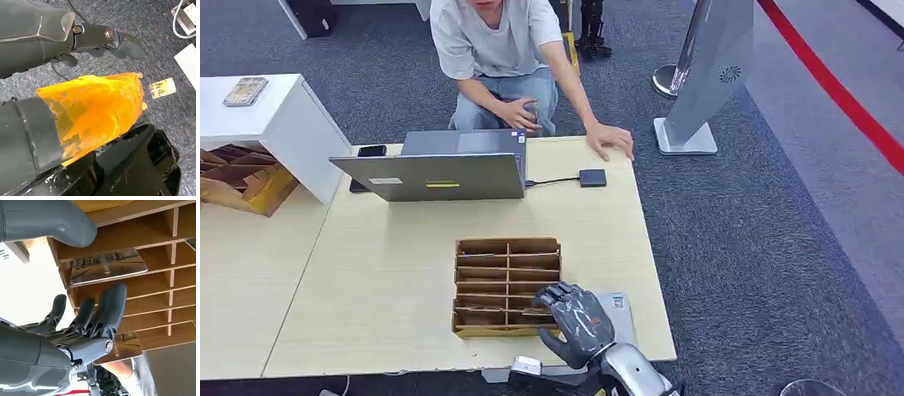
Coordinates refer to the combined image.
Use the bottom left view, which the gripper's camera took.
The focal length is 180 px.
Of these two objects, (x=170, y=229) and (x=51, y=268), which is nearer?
(x=170, y=229)

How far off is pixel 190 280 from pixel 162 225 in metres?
0.062

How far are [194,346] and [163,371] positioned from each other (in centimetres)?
8.4

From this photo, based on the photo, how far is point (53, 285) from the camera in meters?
0.322

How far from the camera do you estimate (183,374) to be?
1.061ft

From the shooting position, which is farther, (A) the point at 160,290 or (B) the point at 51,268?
(B) the point at 51,268

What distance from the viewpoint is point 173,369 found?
1.091ft

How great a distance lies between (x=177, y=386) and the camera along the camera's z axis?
0.312 metres

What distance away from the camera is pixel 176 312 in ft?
0.680

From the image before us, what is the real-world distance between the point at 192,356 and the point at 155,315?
197 millimetres

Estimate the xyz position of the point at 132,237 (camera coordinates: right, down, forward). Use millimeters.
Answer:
(29, -50, 147)

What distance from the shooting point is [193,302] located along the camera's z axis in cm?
18.7

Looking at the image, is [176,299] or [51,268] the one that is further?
[51,268]

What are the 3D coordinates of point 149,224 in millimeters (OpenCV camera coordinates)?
(44, -63, 152)

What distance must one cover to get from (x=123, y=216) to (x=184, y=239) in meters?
0.052

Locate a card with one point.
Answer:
[107, 265]

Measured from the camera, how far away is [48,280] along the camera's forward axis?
30.8cm

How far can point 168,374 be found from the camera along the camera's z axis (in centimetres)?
33.0
